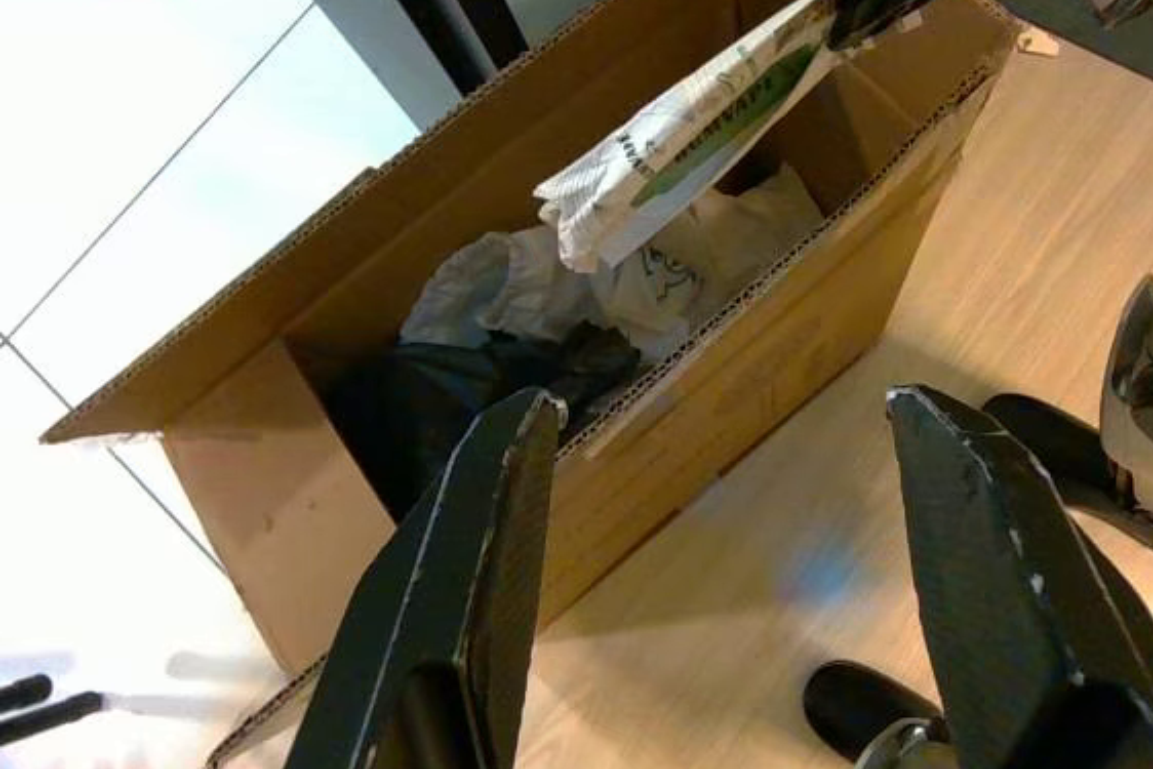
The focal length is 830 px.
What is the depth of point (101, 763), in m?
0.69
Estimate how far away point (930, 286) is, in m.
0.71
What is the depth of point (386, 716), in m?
0.06
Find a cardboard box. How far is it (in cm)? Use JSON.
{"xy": [230, 386], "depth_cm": 43.6}
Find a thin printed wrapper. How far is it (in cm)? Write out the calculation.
Pixel: (622, 191)
Endpoints: (559, 238), (824, 42)
Apparent span = sqrt((824 - 559)^2 + (238 - 42)^2) = 330 px
Real span ≈ 10.4 cm
Distance from the camera = focal length * real span / apparent span = 830 * 10.4 / 330 = 26.2 cm
